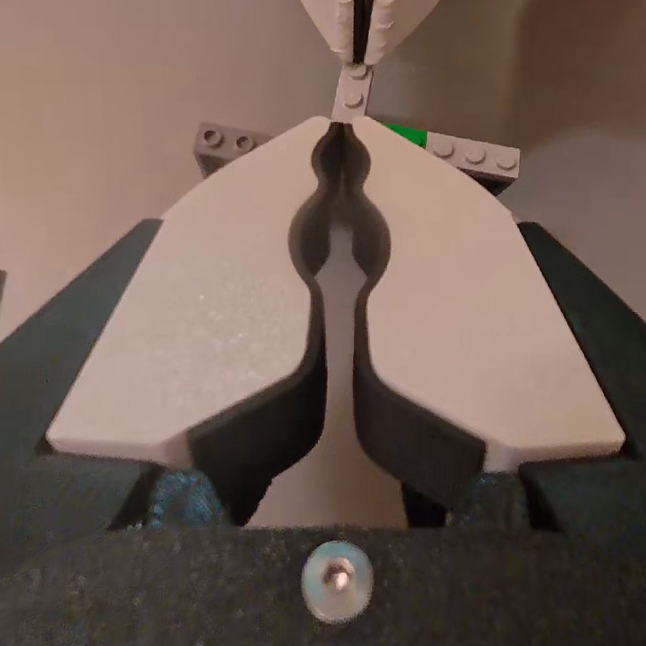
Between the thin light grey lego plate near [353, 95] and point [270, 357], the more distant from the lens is the thin light grey lego plate near [353, 95].
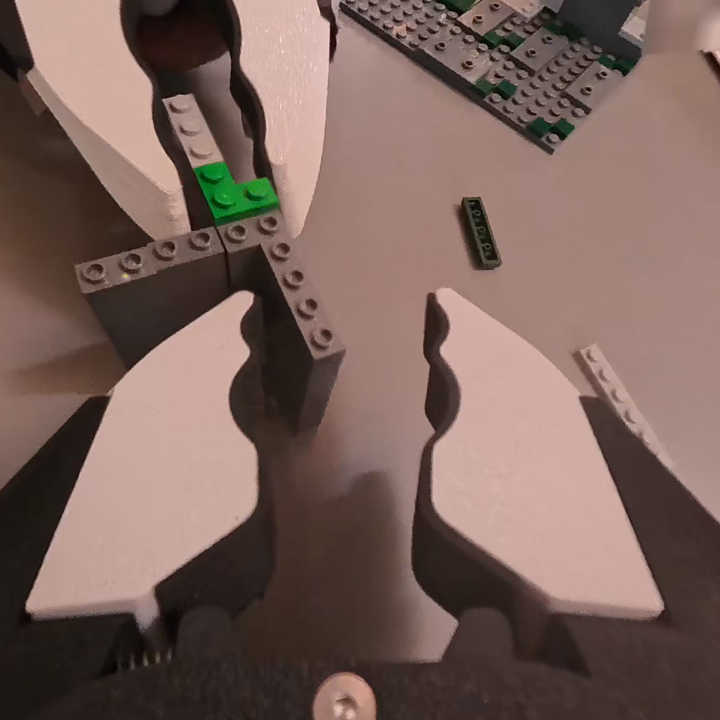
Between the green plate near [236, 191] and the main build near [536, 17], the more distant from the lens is the main build.
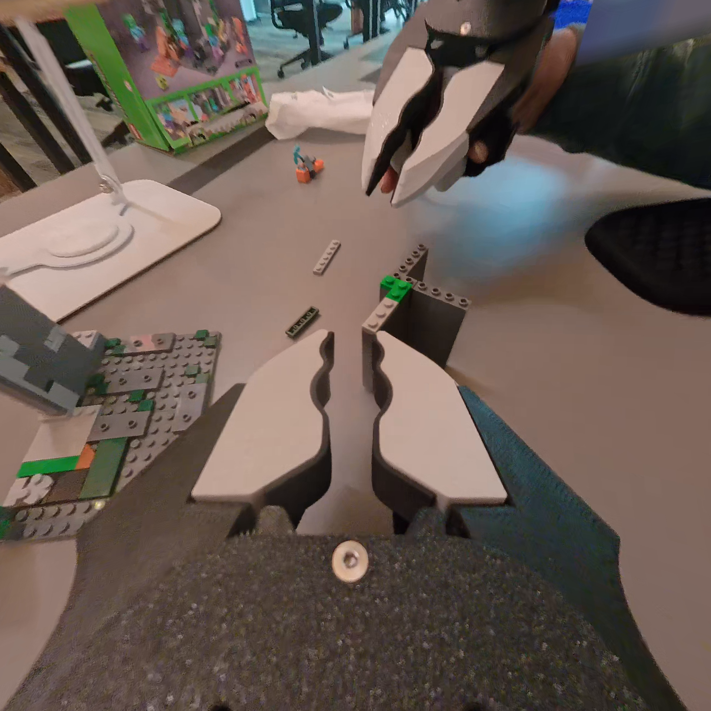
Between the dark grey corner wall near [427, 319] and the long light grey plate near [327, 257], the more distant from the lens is the long light grey plate.
